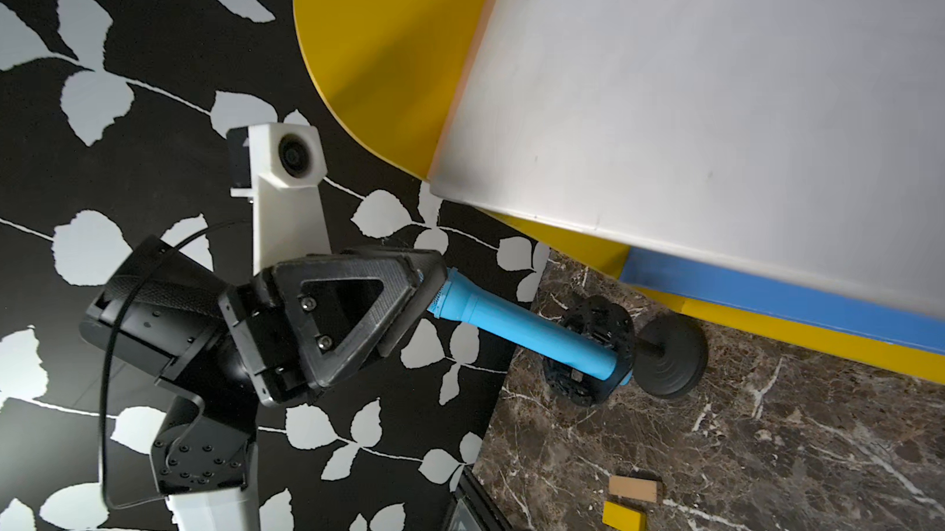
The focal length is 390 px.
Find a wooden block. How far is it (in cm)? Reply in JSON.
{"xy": [623, 518], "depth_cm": 53.4}
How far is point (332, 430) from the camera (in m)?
0.752
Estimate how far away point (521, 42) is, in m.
0.217
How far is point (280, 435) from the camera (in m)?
0.710
